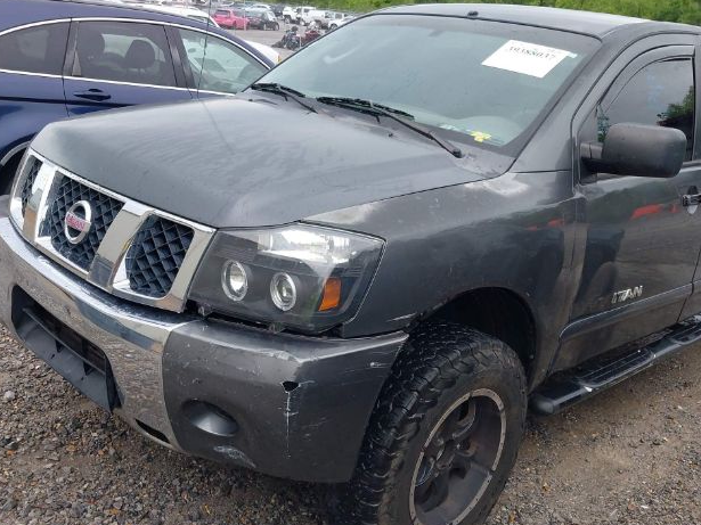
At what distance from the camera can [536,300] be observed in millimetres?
2713

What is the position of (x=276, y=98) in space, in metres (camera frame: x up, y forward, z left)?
(0.73, 3.43, 0.33)

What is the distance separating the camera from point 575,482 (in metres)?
3.27

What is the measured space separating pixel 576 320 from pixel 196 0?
32.3m

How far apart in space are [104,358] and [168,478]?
81cm

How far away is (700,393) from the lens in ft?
14.1

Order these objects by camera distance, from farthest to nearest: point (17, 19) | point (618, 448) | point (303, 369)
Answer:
point (17, 19), point (618, 448), point (303, 369)

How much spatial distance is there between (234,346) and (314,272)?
298 millimetres

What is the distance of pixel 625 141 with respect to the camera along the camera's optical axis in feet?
8.75

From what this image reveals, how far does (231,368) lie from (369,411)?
1.41 ft

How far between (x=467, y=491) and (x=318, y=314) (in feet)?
3.43

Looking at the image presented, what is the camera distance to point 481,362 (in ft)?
8.20

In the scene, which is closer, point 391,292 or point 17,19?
point 391,292

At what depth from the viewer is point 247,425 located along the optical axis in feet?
7.08

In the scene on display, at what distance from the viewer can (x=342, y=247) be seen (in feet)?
7.02

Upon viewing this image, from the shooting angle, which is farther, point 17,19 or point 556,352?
point 17,19

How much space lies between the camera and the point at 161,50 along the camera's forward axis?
588 cm

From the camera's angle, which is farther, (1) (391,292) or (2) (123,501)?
(2) (123,501)

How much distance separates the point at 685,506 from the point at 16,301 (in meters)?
2.79

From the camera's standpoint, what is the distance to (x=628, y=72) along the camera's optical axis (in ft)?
10.2

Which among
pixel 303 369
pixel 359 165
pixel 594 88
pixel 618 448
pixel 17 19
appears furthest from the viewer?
pixel 17 19

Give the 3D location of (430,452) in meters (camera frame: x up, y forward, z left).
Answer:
(-0.64, 2.57, -0.27)

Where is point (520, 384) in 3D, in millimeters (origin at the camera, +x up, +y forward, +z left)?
(-437, 2716, -609)
